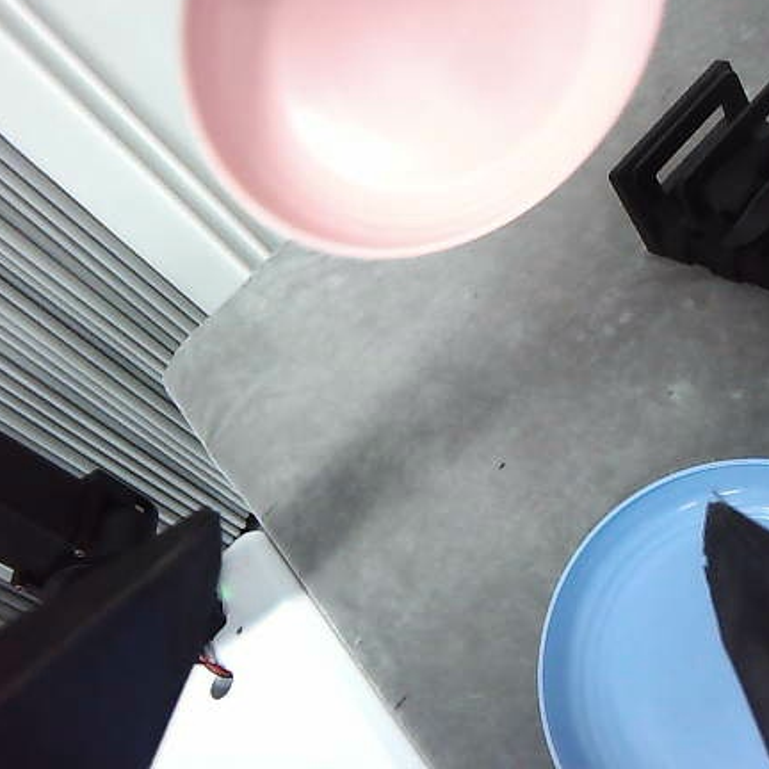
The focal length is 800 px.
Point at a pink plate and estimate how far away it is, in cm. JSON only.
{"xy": [403, 75], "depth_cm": 33.0}
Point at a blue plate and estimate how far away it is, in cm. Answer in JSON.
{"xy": [639, 693], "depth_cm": 39.7}
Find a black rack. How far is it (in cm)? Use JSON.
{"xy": [716, 212], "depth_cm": 53.5}
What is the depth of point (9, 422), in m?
1.485
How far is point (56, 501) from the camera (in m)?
0.498
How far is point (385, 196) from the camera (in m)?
0.328
